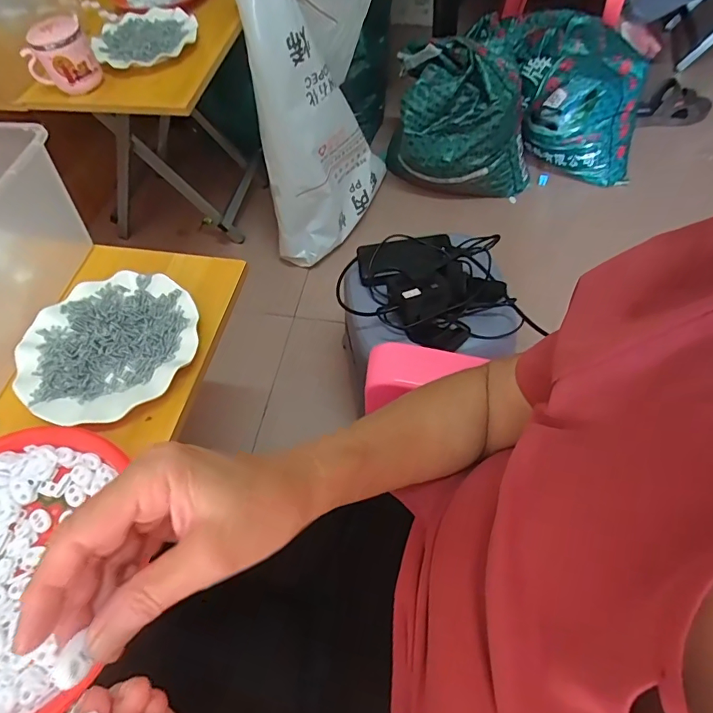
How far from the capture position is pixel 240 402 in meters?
0.973

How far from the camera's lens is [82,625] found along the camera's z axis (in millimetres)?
203

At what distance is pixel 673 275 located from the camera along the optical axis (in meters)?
0.244

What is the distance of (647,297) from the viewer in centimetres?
25.7

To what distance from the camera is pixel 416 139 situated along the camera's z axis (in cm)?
105.8

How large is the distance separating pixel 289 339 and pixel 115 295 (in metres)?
0.559

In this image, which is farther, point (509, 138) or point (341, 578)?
point (509, 138)

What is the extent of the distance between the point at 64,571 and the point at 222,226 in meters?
1.078

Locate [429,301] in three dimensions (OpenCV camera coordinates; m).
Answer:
(0.105, -0.080, 0.667)

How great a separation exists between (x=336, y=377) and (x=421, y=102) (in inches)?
24.76

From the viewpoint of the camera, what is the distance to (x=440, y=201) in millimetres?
1198

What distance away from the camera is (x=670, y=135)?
1132 millimetres

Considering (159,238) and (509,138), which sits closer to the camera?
(509,138)

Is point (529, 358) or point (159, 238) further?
point (159, 238)

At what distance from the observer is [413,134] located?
105.5 centimetres

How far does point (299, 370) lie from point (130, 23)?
0.693m

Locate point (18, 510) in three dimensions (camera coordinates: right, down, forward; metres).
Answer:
(-0.298, 0.135, 0.409)

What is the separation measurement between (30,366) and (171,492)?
359 mm

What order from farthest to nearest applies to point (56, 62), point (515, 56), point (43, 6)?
point (515, 56) > point (43, 6) > point (56, 62)

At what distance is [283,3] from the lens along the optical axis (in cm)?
76.2

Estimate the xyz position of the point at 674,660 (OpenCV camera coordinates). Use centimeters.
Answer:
(11.8, 11.3, 17.3)

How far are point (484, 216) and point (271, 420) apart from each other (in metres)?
0.759

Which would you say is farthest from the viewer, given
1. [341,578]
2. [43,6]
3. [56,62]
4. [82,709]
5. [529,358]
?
[43,6]
